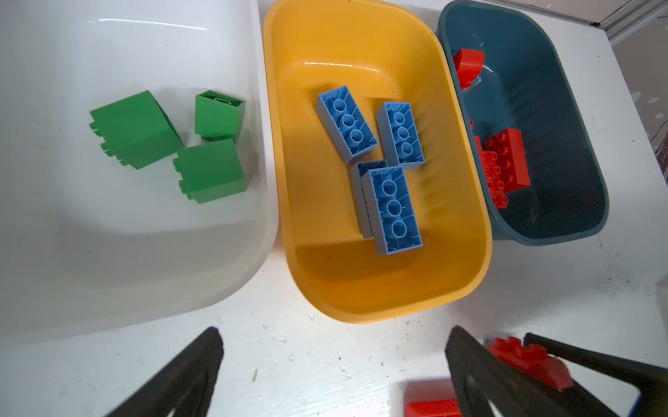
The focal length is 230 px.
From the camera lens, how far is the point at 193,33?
220 mm

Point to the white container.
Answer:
(216, 288)

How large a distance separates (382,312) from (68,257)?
0.713 feet

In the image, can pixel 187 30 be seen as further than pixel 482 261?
Yes

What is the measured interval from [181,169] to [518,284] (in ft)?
1.15

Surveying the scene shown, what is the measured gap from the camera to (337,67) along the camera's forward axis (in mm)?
255

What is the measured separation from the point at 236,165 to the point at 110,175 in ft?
0.33

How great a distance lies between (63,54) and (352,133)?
23.9 centimetres

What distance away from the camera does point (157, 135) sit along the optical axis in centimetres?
16.8

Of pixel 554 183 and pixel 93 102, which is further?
pixel 554 183

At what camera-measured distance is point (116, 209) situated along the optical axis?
0.578 feet

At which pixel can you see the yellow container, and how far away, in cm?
(361,313), 14.6 cm

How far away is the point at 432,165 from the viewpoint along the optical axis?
0.773ft

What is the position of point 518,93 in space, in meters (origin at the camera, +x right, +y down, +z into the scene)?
(0.243, -0.135, 0.306)

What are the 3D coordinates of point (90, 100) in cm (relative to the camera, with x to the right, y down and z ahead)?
(-19.4, -7.7, 18.7)

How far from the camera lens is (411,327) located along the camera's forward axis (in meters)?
0.22

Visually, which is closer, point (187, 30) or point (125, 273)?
point (125, 273)

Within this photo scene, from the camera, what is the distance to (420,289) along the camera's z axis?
0.603ft

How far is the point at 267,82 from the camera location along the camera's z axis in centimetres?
16.3
